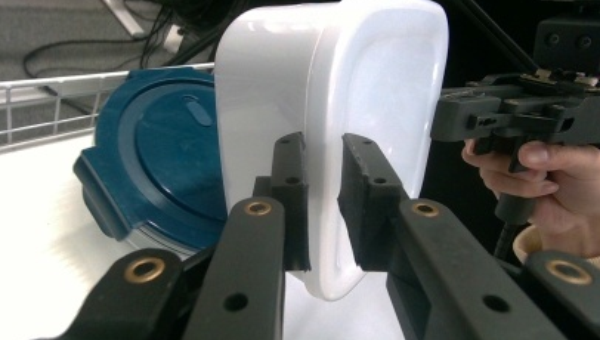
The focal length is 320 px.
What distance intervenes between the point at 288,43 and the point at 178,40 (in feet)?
6.95

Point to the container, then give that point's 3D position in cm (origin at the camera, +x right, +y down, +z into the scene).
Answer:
(336, 102), at (1.3, -2.4, 11.6)

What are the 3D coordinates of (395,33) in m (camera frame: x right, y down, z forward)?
(0.045, -0.065, 0.150)

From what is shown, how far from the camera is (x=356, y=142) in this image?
0.353ft

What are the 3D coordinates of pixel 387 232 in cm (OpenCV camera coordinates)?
(2.3, 1.7, 8.6)

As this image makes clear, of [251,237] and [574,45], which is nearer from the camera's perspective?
[251,237]

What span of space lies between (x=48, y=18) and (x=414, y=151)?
1.91m

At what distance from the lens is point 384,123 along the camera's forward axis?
17.6 centimetres

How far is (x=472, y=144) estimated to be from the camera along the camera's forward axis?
0.785ft

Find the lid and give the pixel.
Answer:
(157, 155)

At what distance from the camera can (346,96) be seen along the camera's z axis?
0.12 meters

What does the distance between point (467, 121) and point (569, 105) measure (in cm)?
5.9

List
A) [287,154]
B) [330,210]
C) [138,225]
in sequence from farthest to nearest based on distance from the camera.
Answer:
[138,225] → [330,210] → [287,154]

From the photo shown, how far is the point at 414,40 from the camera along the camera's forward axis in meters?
0.17

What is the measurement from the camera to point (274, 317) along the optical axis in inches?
1.89

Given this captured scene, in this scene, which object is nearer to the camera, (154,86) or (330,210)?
(330,210)

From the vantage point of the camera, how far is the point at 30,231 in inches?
7.51

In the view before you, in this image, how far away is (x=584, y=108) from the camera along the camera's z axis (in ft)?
0.59

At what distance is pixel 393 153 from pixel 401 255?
0.12 m
